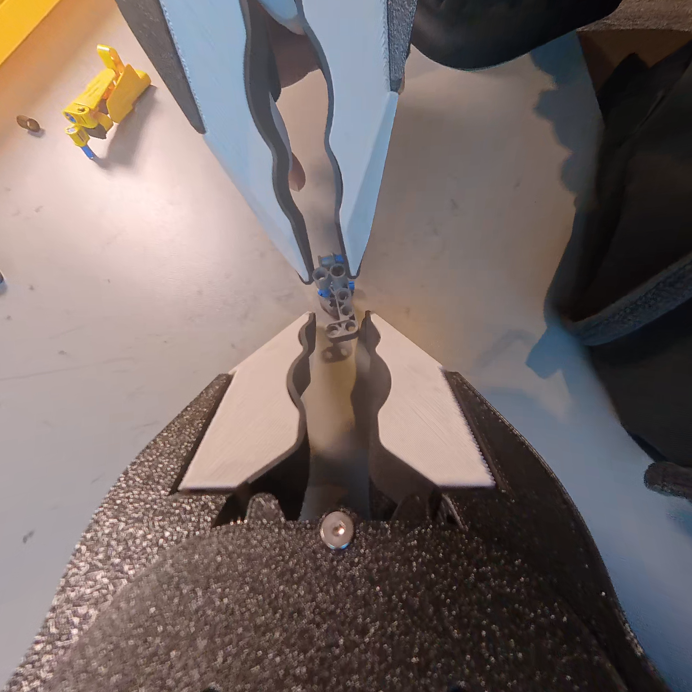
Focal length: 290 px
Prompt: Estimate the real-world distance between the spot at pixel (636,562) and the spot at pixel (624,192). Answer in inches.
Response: 6.9

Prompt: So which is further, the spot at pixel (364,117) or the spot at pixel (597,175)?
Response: spot at pixel (597,175)

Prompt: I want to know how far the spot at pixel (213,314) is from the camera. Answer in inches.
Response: 6.3

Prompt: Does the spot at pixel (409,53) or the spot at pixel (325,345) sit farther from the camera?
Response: spot at pixel (409,53)

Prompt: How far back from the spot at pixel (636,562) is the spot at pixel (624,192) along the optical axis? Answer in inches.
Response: 0.8

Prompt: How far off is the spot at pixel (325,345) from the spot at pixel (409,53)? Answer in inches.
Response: 8.6

